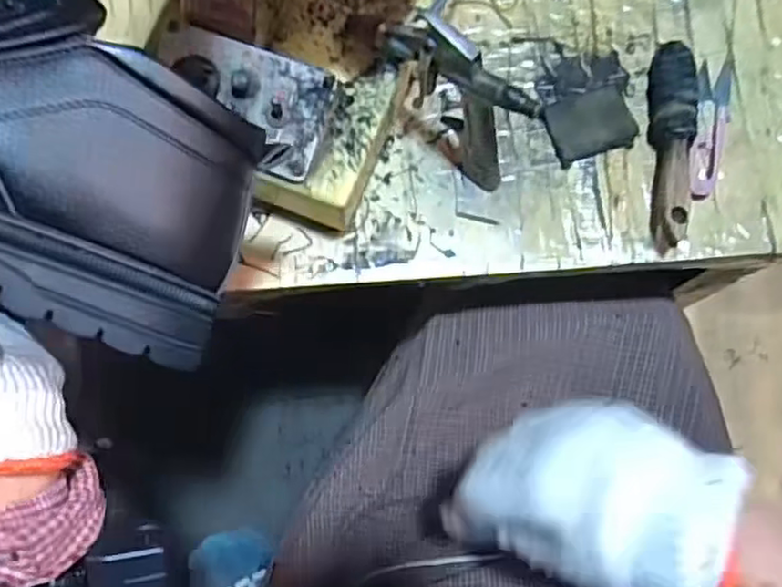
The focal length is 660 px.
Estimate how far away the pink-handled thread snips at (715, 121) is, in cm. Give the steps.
Endpoints: (722, 64), (711, 196)
Actual span ≈ 9.3 cm
Span in the image = √((722 − 711)² + (196 − 64)²) = 132 px
Distance from the camera = focal length × actual span / span in the image = 660 × 9.3 / 132 = 46.5 cm
